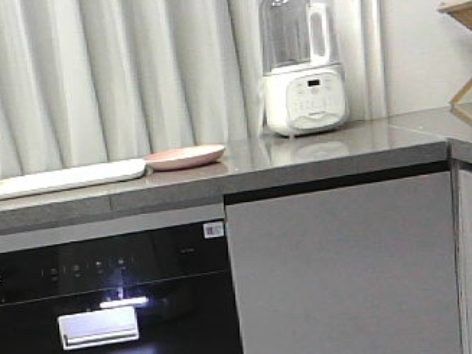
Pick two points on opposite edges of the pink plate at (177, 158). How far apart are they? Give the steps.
Physical span ≈ 16.9 cm
Edge pixels: (148, 163), (222, 152)
Apparent span = √((222 - 148)² + (163 - 152)²) = 75 px
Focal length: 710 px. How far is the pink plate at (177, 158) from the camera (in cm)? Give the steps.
Depth = focal length × physical span / apparent span = 710 × 16.9 / 75 = 160.0 cm
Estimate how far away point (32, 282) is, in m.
1.49
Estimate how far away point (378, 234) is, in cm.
147.8
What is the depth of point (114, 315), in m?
1.51
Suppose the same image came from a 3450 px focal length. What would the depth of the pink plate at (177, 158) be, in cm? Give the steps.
Depth = focal length × physical span / apparent span = 3450 × 16.9 / 75 = 777.4 cm
